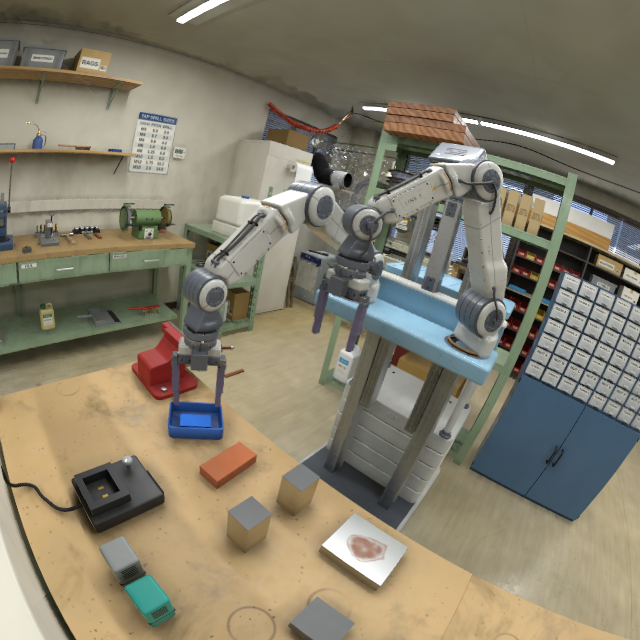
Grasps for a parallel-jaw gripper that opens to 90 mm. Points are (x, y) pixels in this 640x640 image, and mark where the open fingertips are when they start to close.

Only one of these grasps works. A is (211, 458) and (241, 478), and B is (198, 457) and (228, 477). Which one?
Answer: A

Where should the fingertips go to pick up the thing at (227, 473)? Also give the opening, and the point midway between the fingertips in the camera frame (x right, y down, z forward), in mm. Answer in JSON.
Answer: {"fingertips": [[213, 454], [247, 478]], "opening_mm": 89, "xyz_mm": [-177, 287, 594]}

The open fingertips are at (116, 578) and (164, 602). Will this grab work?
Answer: No

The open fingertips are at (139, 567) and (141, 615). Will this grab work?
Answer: No

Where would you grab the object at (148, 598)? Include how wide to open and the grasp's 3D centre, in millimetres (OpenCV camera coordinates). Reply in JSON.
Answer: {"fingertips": [[125, 614], [172, 584]], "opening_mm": 83, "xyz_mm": [-219, 359, 280]}

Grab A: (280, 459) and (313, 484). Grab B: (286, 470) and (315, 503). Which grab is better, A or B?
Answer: B

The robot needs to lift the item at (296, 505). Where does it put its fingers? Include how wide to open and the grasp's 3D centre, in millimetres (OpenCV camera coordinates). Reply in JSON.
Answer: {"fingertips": [[279, 474], [317, 502]], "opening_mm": 88, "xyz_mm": [-39, 296, 534]}

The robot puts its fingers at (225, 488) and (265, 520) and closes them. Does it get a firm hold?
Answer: No

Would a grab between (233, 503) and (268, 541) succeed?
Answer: Yes

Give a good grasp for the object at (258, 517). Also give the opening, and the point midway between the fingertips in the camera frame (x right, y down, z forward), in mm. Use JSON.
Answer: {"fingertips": [[228, 505], [268, 540]], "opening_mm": 89, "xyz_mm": [-112, 315, 441]}

